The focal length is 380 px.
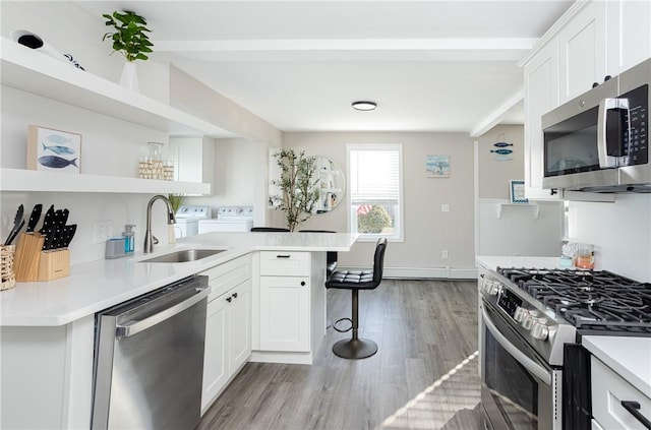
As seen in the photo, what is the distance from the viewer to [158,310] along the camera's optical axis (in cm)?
157

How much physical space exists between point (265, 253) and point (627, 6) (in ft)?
7.83

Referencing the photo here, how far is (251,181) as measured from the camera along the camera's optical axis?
6309 mm

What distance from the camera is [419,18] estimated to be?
7.28 feet

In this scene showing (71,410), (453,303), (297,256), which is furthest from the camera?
(453,303)

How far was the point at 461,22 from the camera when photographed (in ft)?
7.42

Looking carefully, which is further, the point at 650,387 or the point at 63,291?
the point at 63,291

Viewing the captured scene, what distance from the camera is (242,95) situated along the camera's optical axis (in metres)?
3.93

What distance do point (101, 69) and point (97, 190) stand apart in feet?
3.11

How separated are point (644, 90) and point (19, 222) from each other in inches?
93.4

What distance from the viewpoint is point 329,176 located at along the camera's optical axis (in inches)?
241

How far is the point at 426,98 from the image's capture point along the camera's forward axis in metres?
4.00

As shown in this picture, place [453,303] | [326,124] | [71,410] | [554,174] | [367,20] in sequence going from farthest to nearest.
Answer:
[326,124] → [453,303] → [367,20] → [554,174] → [71,410]

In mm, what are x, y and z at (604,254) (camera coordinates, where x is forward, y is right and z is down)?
(2031, 1506, 214)

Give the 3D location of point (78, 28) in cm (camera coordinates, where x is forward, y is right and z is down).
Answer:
(209, -137, -103)

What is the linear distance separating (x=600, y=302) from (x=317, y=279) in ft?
6.67

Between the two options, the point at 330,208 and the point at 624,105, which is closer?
the point at 624,105

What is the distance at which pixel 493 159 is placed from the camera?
5.83 metres

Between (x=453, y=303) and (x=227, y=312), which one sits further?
(x=453, y=303)

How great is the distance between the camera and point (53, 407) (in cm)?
123

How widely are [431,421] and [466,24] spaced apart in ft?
7.66

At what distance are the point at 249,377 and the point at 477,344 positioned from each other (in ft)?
6.36

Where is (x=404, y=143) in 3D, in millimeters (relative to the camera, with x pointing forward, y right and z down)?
(6000, 1256, -1134)
